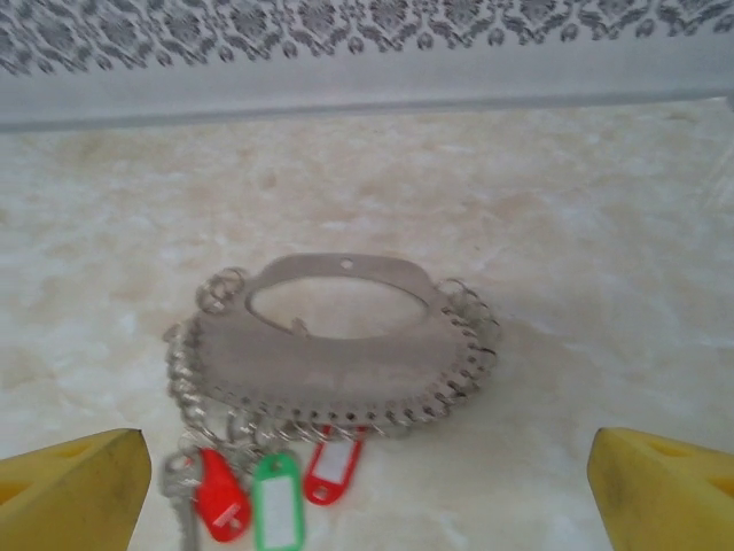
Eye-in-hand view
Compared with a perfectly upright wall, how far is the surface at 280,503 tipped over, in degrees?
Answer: 86
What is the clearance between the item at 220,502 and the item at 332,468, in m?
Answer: 0.026
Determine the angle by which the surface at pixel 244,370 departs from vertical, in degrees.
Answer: 89
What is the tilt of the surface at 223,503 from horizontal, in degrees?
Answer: 7
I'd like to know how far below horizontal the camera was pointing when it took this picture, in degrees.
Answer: 53
